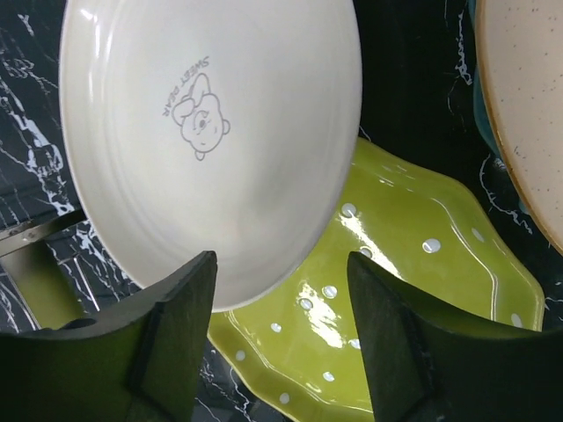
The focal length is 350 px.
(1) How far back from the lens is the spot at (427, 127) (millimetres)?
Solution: Looks like 153 mm.
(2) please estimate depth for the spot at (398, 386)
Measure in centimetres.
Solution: Looks like 8 cm.
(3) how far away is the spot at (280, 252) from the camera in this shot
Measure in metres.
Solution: 0.15 m, roughly.
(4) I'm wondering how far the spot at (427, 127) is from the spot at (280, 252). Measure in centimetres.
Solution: Just about 9 cm.
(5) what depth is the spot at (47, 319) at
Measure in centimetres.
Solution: About 23 cm.
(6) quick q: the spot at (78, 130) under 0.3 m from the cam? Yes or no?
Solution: Yes
